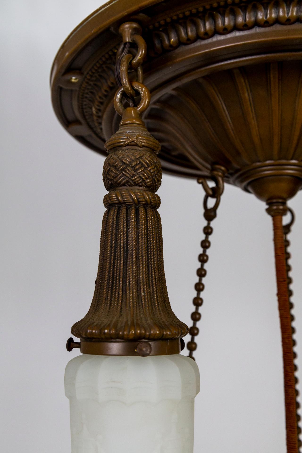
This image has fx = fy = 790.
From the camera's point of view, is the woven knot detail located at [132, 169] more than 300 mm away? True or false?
True.
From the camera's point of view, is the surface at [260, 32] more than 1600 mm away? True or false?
False.
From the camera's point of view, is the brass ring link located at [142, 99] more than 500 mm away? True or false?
True.
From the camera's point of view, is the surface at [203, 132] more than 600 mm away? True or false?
True.
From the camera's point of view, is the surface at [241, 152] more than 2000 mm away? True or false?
False.
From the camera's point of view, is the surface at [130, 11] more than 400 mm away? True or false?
True.
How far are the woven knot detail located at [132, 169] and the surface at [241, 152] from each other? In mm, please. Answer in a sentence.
The estimated distance from the surface at [241, 152] to the woven knot detail located at [132, 169] is 240 mm.
